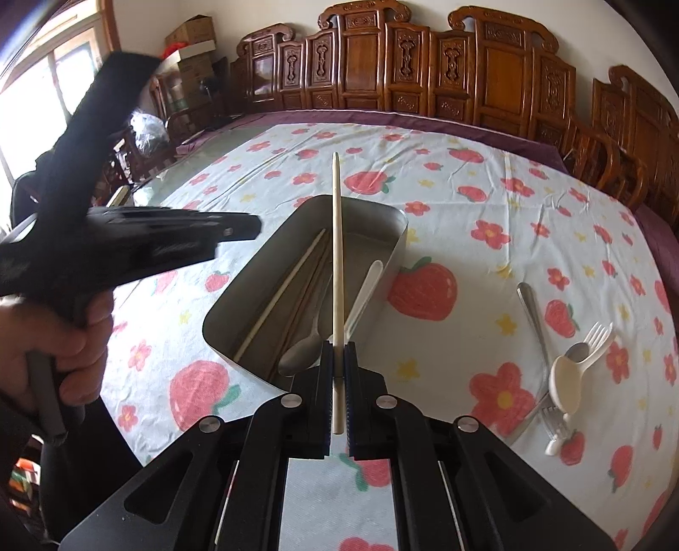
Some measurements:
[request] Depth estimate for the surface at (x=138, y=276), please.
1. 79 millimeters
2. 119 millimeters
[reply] 1. 79 millimeters
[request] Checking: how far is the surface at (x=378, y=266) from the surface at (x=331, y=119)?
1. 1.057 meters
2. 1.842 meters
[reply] 1. 1.057 meters
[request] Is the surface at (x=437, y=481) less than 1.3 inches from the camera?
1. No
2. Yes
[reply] 1. No
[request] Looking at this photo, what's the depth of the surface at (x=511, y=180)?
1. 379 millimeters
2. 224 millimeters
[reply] 1. 379 millimeters
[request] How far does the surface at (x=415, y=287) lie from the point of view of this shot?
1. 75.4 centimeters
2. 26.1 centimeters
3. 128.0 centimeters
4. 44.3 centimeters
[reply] 2. 26.1 centimeters
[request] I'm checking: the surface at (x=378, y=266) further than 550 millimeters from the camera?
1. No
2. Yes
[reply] 1. No
